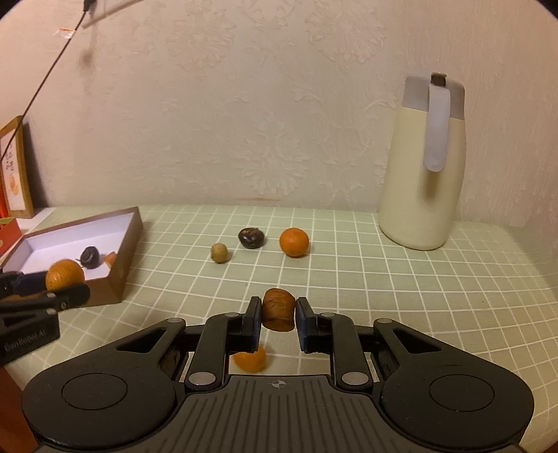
width of the small orange fruit seen at [293, 241] in scene (cm) = 4.2
the dark fruit seen at [250, 236] physical width (cm) = 4.0
closest to lens, the dark fruit seen at [250, 236] or the small brown fruit seen at [278, 307] = small brown fruit
measured depth of the box seen at [113, 231] (cm) = 45.6
